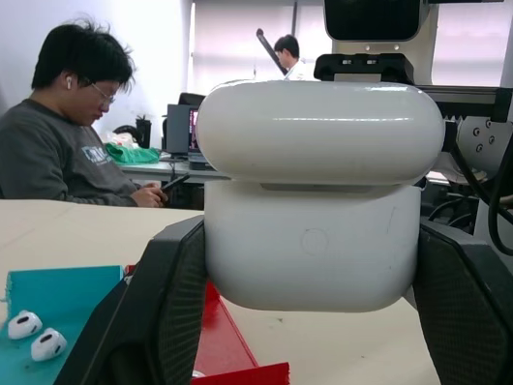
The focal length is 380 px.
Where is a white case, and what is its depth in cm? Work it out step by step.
Pixel: (315, 195)
Opposite edges: (206, 244), (416, 250)
Size in the image = √((416 - 206)² + (250 - 244)²) = 210 px
True size ≈ 4.9 cm
Distance from the camera = focal length · true size / size in the image = 380 · 4.9 / 210 = 8.9 cm
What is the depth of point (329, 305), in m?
0.086
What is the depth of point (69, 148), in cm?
88.9
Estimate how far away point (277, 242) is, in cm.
8.4
